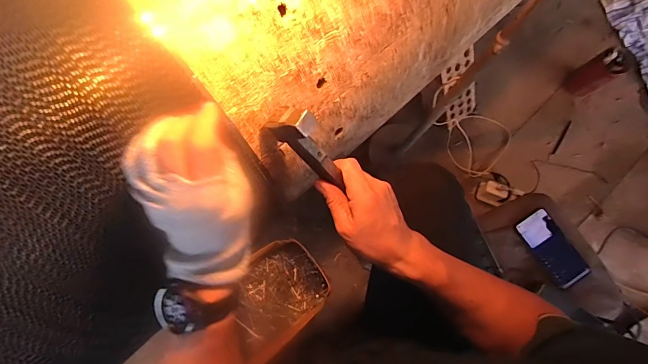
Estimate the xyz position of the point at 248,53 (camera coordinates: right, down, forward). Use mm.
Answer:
(-76, -129, 368)

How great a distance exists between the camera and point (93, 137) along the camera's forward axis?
322 mm

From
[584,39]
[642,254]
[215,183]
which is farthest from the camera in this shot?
[584,39]

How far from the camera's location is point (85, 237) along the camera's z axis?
0.35 m

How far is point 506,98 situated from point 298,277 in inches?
30.47

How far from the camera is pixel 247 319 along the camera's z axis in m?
0.52

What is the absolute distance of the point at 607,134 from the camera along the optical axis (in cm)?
101.4

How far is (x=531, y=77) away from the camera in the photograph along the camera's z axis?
3.339 feet

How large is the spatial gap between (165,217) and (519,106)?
38.99 inches

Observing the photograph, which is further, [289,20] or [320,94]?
[320,94]

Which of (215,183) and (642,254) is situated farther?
(642,254)

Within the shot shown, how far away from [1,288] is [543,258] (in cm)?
83.4

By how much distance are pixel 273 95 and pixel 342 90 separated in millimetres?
96

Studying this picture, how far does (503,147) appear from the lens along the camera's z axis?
1.01 m

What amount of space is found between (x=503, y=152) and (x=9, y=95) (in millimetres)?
1031

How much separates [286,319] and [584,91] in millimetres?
1012

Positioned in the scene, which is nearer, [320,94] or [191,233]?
[191,233]

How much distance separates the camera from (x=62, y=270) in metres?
0.35

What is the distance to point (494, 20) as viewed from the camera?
621 millimetres

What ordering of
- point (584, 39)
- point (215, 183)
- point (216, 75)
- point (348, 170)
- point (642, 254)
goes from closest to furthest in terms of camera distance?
point (215, 183)
point (216, 75)
point (348, 170)
point (642, 254)
point (584, 39)

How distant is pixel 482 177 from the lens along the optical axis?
3.154ft

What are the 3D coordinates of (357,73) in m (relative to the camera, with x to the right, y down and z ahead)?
(0.040, -0.133, 0.448)

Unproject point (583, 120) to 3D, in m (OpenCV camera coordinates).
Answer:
(0.710, -0.169, 1.009)
